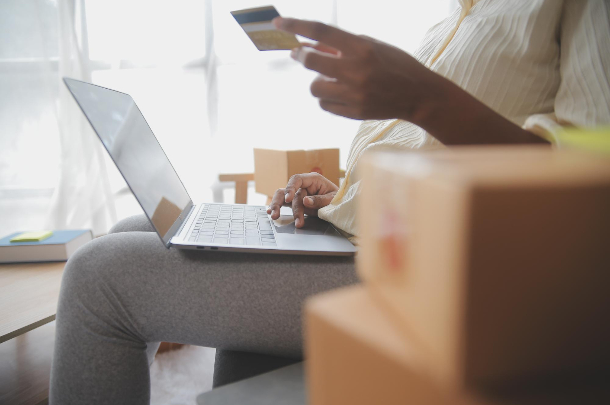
Report the longest visible dimension of the yellow sticky note seen at column 31, row 236. [inches] Digits only.
3.1

How much does the credit card seen at column 264, row 29 measure along its longest side in inches? Digits only.
2.8

How do the yellow sticky note seen at column 31, row 236 and the credit card seen at column 264, row 29 compare, which is closer to the camera?
credit card

